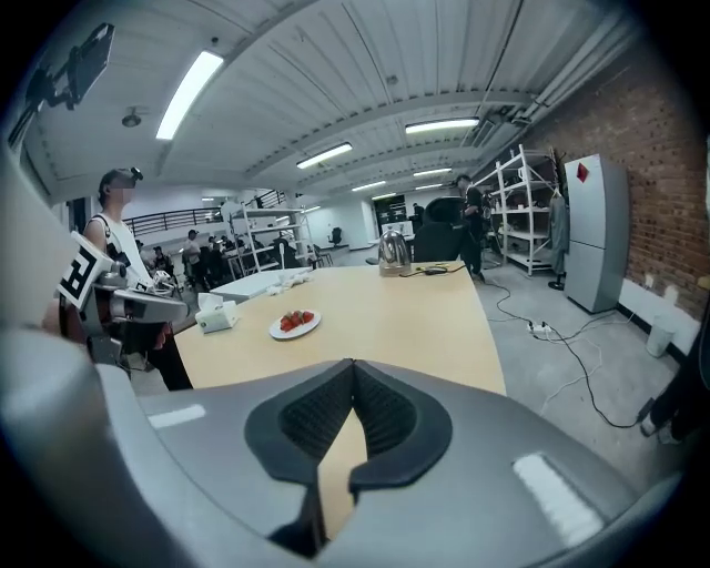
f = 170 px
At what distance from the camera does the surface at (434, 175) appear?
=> I'd say 4413 mm.
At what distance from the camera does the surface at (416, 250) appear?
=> I'd say 914 mm.
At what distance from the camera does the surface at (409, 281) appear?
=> I'd say 659 mm.
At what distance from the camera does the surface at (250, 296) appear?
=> I'd say 865 mm.
